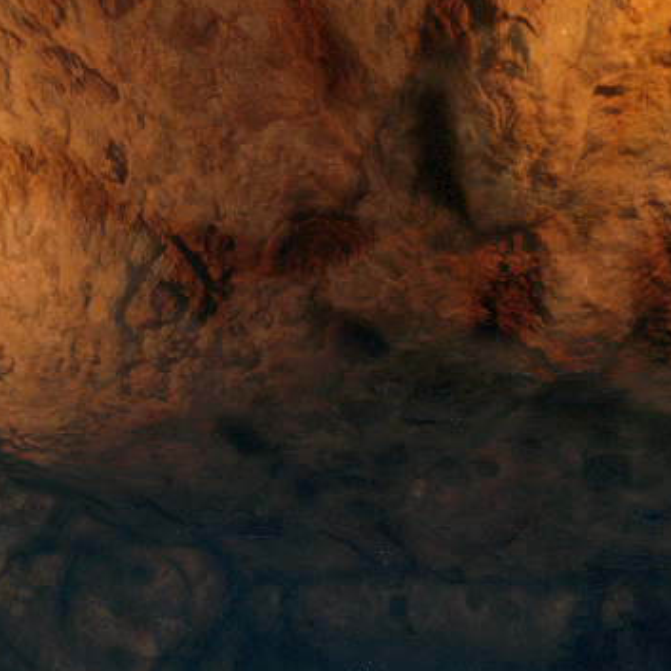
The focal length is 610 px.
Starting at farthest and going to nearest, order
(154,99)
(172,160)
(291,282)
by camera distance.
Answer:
(291,282)
(172,160)
(154,99)

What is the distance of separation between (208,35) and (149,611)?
8279mm

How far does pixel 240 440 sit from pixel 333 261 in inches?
108

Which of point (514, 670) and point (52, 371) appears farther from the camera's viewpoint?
point (514, 670)

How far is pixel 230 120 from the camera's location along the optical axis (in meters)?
4.31

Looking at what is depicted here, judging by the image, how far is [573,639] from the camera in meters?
8.12

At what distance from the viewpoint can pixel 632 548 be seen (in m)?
7.30

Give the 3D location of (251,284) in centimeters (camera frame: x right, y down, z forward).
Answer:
(-72, -42, 532)

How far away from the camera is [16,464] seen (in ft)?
24.0

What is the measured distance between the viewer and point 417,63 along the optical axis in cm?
375

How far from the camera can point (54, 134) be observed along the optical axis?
4913 millimetres

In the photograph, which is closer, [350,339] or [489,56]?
[489,56]

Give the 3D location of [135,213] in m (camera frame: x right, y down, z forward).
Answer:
(-1.68, -1.00, 5.26)

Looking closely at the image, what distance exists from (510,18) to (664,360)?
3030 mm

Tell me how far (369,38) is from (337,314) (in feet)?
6.83

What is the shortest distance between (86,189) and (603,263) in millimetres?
4088

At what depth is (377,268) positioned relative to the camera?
4.56 m

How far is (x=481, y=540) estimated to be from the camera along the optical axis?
8010mm

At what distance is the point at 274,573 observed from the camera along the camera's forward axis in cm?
998

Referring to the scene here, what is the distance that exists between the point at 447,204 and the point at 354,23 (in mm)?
1209

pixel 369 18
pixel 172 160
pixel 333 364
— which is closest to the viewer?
pixel 369 18

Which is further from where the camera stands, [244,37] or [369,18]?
[244,37]

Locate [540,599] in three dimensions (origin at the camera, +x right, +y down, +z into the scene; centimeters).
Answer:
(295, 381, 838)
